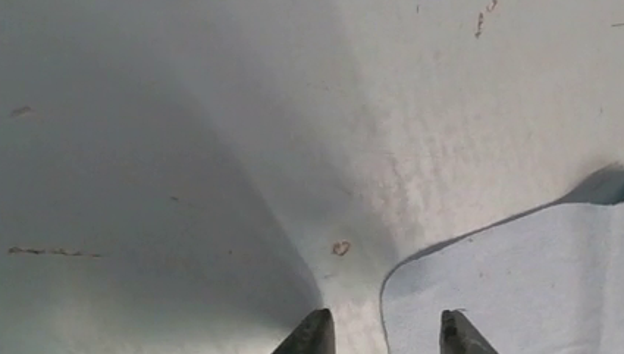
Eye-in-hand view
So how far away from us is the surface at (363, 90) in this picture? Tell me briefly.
13.0cm.
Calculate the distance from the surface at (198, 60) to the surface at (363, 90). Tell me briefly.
approx 3.3cm
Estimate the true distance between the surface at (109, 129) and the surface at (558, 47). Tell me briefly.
Around 9.6cm, point to point.
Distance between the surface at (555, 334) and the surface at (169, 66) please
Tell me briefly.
Estimated: 13.5cm.
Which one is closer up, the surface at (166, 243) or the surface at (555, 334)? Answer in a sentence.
The surface at (166, 243) sits closer.
